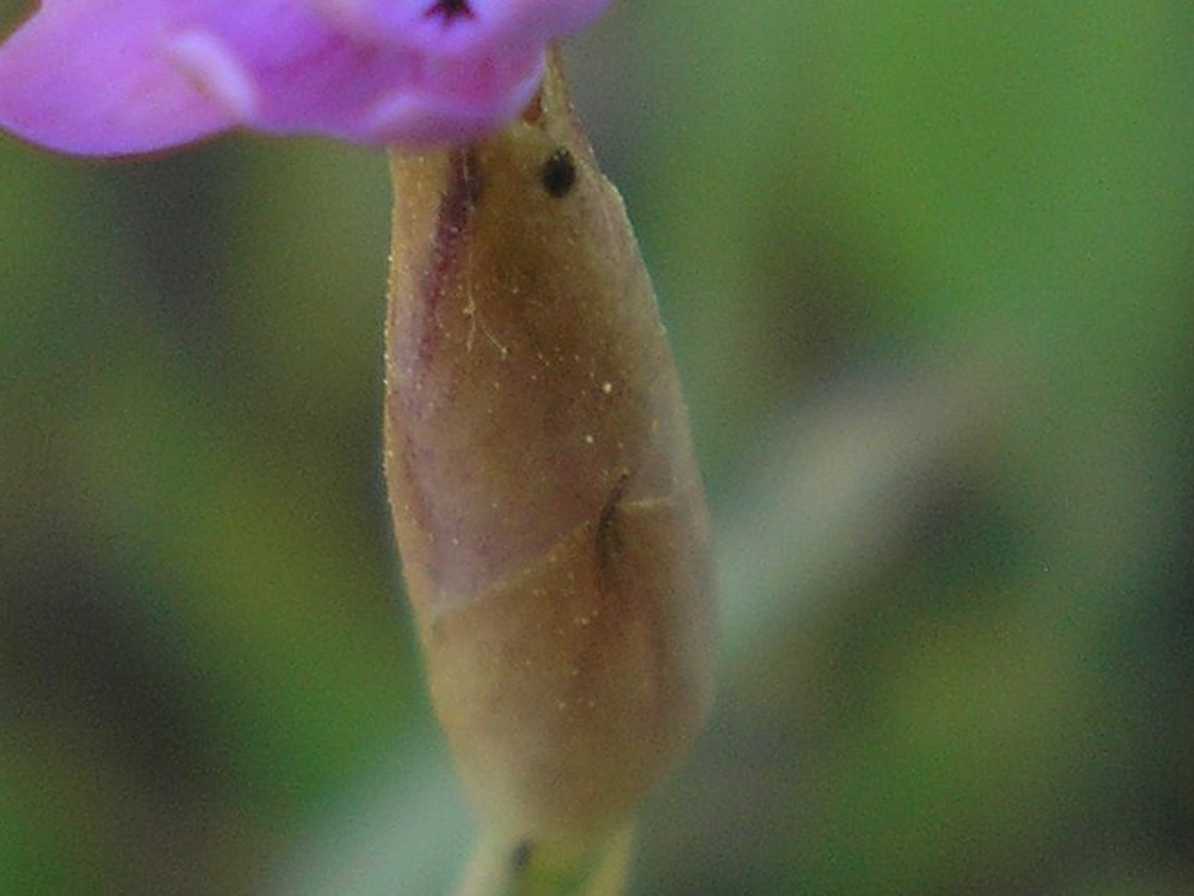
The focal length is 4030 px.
What's your best estimate of how long the flower bud sheath located at column 541, row 478 is in inches? Leave out the unit. Answer: 0.4
distance from camera to the flower bud sheath located at column 541, row 478 in inches? Leave out the unit. Answer: 2.3
